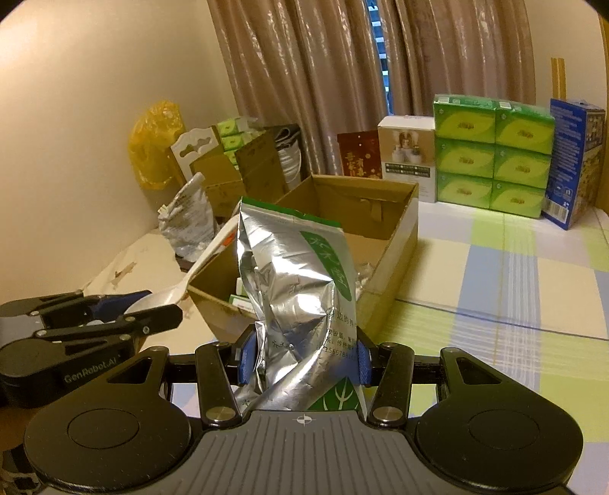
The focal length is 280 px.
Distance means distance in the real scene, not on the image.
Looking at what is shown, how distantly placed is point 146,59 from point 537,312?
2007 mm

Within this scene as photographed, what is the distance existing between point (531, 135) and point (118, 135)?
173.7cm

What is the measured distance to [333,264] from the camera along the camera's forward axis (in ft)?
0.424

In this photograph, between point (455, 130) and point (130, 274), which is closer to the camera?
point (455, 130)

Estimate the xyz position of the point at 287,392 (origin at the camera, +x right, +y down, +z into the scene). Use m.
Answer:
(-0.006, 0.048, 0.098)

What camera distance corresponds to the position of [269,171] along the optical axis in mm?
1368

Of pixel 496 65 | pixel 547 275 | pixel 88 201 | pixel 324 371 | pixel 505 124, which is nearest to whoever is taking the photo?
pixel 324 371

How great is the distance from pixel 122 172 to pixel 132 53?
0.736m

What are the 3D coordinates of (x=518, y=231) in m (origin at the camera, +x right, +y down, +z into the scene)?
(0.451, -0.066, 0.469)

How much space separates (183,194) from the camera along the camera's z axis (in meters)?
1.056

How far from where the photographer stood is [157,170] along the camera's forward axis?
130.2 cm

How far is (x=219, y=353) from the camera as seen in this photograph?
9.4cm

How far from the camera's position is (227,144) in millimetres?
1384

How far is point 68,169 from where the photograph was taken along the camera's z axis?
3.318 feet

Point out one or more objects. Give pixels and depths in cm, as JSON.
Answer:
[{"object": "box", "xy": [403, 228], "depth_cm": 37.4}, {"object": "crumpled silver foil bag", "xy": [293, 274], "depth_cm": 12.4}, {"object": "checked tablecloth", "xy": [513, 286], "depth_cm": 37.5}]

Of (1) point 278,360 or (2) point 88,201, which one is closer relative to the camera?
(1) point 278,360

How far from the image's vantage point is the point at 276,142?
4.756 ft
